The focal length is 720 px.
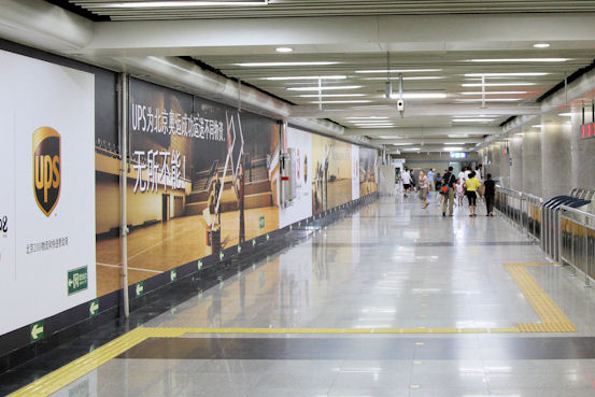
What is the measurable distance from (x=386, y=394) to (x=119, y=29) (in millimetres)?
4282

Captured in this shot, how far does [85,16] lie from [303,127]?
12517 mm

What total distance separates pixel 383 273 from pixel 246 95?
4045mm

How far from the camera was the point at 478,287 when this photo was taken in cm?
901

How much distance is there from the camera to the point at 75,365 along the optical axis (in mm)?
6399

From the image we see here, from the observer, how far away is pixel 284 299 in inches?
346

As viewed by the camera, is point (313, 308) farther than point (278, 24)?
Yes

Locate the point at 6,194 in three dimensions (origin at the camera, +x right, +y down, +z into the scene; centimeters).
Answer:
(-241, -5, 640)

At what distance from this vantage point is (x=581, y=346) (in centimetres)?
602

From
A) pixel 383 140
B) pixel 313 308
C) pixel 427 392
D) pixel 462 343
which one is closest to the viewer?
pixel 427 392

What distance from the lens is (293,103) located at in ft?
52.0

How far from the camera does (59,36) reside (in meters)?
6.43

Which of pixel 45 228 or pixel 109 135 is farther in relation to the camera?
pixel 109 135

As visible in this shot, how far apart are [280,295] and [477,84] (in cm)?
578

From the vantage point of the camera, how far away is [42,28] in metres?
6.13

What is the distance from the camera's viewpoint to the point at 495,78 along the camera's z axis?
38.2 feet

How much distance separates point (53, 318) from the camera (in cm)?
722

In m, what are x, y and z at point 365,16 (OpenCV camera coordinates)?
(0.64, -1.73, 6.75)

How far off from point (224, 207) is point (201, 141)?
1.56m

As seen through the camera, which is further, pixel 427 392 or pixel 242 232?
pixel 242 232

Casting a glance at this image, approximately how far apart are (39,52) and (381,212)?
20468 mm

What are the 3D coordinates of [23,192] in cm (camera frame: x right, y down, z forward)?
(-237, -7, 665)

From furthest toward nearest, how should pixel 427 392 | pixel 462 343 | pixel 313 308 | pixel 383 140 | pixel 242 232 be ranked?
pixel 383 140
pixel 242 232
pixel 313 308
pixel 462 343
pixel 427 392
